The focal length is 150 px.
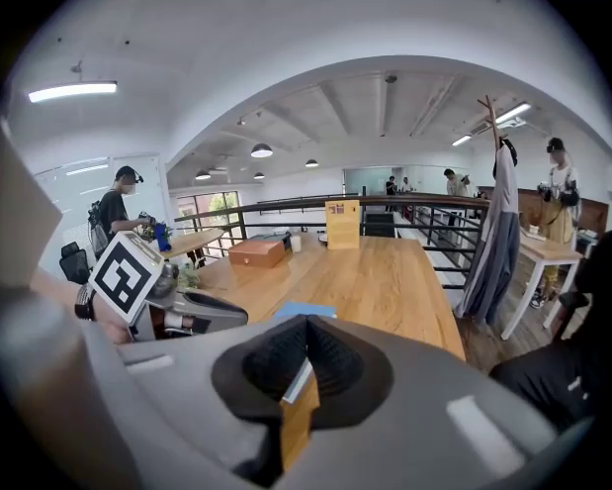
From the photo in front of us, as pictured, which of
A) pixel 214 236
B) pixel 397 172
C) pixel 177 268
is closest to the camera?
pixel 177 268

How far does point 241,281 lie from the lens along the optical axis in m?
0.534

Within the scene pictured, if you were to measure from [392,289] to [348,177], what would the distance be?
6240mm

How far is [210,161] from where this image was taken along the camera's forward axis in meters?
4.378

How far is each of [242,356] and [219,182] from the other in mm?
6515

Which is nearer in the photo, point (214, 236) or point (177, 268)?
point (177, 268)

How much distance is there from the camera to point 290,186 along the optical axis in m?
6.347

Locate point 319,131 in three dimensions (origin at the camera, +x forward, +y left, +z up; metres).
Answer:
(4.333, -0.464, 3.923)

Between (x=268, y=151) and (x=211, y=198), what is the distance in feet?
12.566

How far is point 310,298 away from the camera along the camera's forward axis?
420 mm

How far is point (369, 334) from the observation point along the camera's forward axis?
0.075 m

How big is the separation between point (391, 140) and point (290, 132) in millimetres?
3631

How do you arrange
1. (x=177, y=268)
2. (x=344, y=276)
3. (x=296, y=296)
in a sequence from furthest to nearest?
(x=344, y=276) → (x=296, y=296) → (x=177, y=268)

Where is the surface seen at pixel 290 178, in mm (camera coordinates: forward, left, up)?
(6216, 711, 2940)

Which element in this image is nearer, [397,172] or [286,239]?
[286,239]

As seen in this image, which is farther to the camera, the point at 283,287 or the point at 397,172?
the point at 397,172

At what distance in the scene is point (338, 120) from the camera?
3.687m

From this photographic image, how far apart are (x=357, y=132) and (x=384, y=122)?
3.581 ft

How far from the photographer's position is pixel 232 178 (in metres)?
5.285

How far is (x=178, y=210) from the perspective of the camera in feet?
14.013

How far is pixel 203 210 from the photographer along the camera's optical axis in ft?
16.887

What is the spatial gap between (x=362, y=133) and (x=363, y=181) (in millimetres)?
1897

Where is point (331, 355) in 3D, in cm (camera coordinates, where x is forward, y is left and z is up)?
(7.7, -1.5, -6.7)
